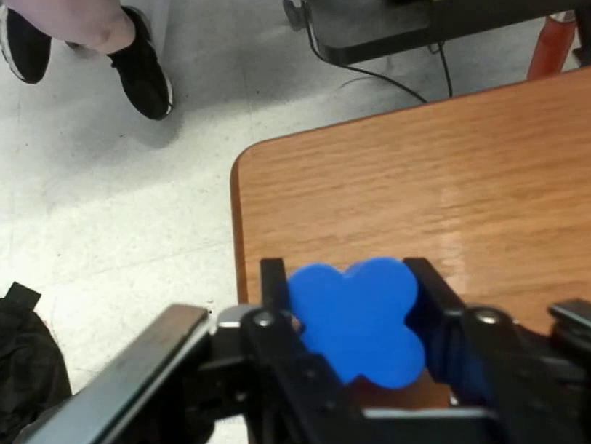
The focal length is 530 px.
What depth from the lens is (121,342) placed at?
1.011 metres

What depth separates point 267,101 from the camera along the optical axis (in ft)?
3.744

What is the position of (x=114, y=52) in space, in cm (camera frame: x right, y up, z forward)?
(-32.8, 30.7, 95.2)

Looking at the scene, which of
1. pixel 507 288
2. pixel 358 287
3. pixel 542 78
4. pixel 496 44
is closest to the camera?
pixel 358 287

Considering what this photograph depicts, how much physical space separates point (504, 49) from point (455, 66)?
9.1 centimetres

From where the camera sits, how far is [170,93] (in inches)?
43.26

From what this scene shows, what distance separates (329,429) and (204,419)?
1.80 inches

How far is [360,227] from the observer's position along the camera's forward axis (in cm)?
21.1

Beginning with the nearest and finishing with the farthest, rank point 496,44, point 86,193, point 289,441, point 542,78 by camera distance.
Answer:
point 289,441 < point 542,78 < point 496,44 < point 86,193

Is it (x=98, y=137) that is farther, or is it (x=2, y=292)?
(x=98, y=137)

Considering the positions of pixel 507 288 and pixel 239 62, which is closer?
pixel 507 288

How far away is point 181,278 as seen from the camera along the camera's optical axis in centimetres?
103.4

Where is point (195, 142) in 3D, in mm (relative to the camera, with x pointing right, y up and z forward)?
(-216, 172, 1146)

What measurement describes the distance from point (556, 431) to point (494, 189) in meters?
0.135

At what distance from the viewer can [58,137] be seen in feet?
4.065

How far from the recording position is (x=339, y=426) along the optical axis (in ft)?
0.272

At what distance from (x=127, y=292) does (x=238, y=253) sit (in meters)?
0.894

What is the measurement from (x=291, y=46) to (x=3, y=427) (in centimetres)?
95.1

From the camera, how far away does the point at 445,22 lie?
0.942 feet

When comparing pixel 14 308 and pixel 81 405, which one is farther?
pixel 14 308

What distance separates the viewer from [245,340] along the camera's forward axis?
118 mm

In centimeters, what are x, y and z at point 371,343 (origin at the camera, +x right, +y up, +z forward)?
(2.1, -3.4, 14.8)

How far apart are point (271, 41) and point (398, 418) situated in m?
1.182
